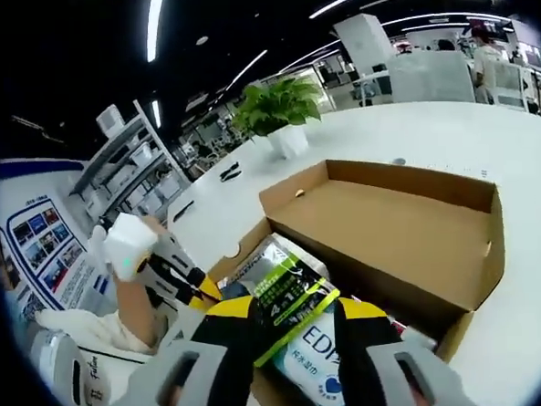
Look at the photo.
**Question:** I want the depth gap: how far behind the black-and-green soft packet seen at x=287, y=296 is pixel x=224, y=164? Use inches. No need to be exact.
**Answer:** 50 inches

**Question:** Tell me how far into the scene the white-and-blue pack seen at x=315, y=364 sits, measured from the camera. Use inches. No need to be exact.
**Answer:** 5 inches

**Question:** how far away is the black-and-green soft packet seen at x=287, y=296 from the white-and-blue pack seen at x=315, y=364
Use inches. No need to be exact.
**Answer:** 3 inches

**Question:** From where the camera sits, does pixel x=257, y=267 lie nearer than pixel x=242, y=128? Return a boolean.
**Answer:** true

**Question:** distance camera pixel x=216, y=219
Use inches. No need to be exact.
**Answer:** 26 inches

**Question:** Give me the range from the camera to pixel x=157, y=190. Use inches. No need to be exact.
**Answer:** 83 inches

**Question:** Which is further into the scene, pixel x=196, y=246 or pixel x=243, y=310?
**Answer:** pixel x=196, y=246

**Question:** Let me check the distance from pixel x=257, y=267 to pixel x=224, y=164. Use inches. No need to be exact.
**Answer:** 51 inches

